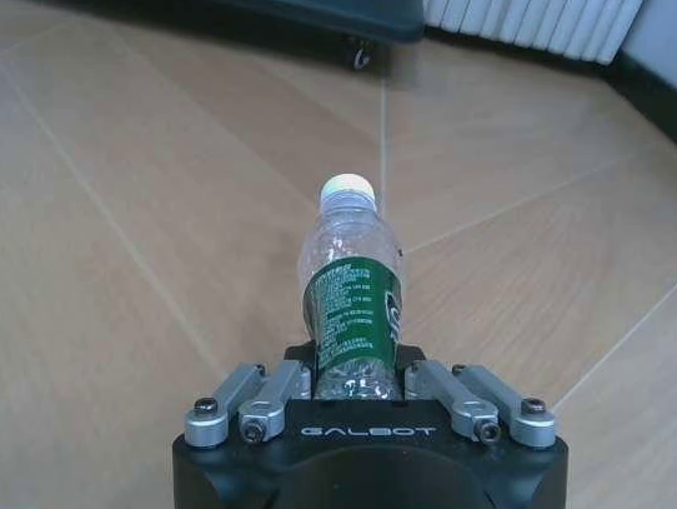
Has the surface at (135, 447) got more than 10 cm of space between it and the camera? yes
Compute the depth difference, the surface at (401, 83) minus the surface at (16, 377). approx. 44.3 cm
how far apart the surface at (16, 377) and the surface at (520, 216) approx. 39.2 cm
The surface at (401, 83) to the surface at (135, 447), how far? approx. 58.2 cm
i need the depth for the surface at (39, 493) approx. 18.8 cm
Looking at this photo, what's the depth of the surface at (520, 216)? approx. 44.2 cm
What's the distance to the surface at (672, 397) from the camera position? approx. 30.4 cm
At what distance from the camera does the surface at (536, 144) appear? approx. 59.1 cm
